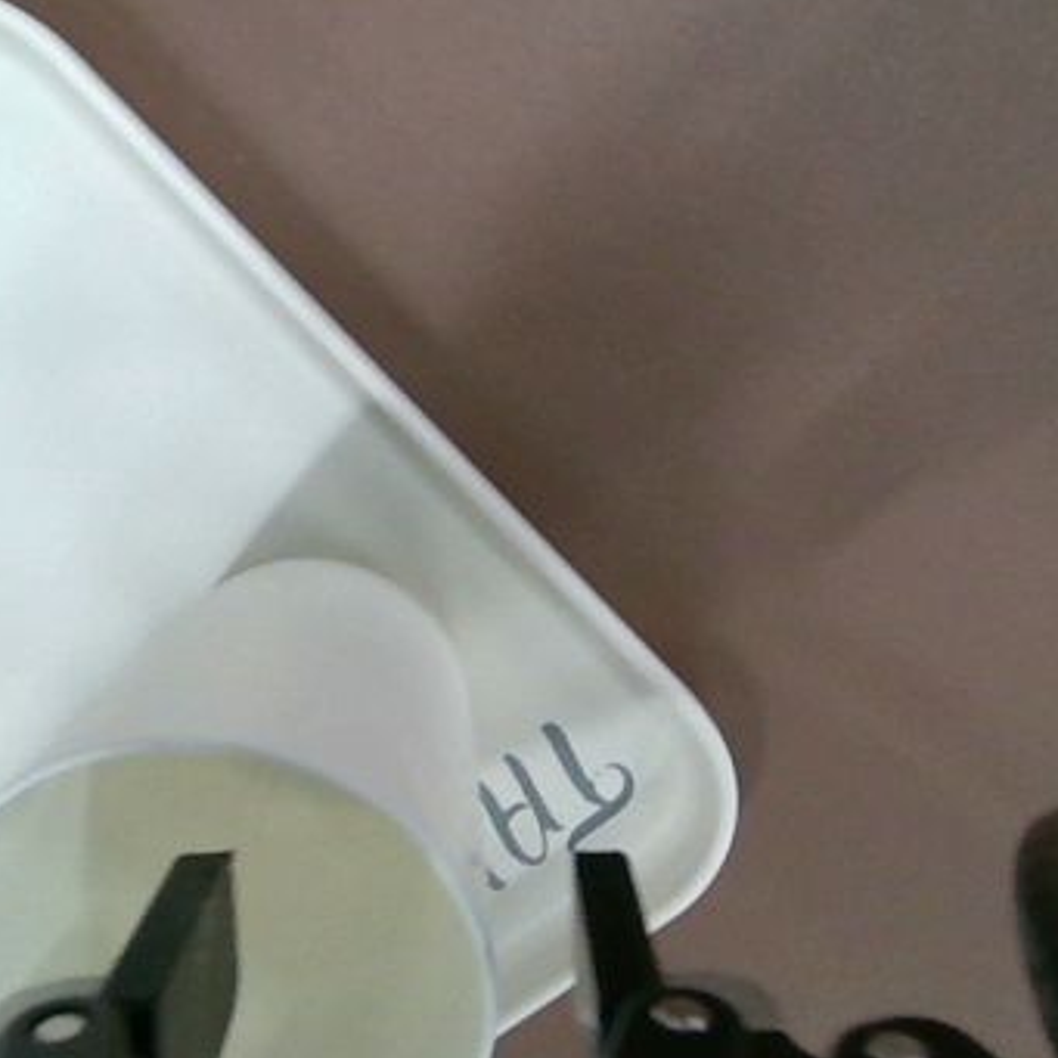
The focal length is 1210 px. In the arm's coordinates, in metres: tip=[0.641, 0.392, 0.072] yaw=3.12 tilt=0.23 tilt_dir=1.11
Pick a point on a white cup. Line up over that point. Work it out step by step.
White cup: pixel (290, 730)
Going straight down, the gripper lands at: (446, 704)
Offset right in the picture ~ -0.013 m
Offset up in the picture ~ 0.030 m, after correcting for the viewing angle (in raw pixels, the point is below the landing spot)
Picture right, in the arm's axes = (cos(yaw), sin(yaw)) = (cos(3.12), sin(3.12)) = (-1.000, 0.022)
Picture up, in the arm's axes = (-sin(yaw), cos(yaw)) = (-0.022, -1.000)
Move = offset right * picture right + offset up * picture up = -0.013 * (-1.000, 0.022) + 0.030 * (-0.022, -1.000) = (0.012, -0.030) m
Target = tip + move = (0.641, 0.392) + (0.012, -0.030) = (0.653, 0.362) m
Length of the move = sqrt(0.012**2 + (-0.030)**2) = 0.032 m
Lined up before the move (within 0.02 m)? 0.032 >= 0.02, so no
